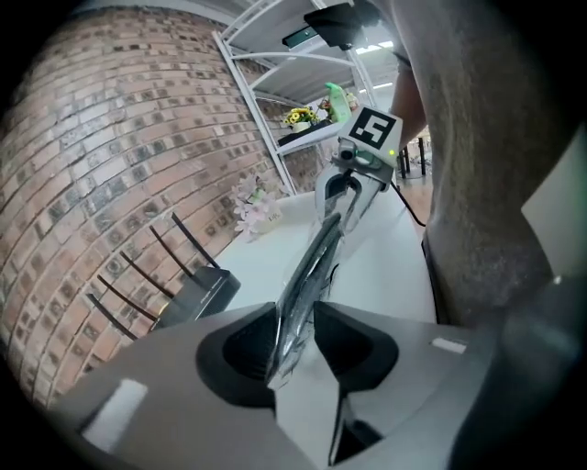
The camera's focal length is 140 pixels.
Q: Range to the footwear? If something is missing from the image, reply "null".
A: null
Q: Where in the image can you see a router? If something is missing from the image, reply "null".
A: (193,295)
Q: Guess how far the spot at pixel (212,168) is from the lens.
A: Roughly 0.49m
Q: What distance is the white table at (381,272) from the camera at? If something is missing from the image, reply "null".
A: Roughly 0.20m
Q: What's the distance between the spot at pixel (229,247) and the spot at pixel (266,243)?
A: Roughly 0.19m
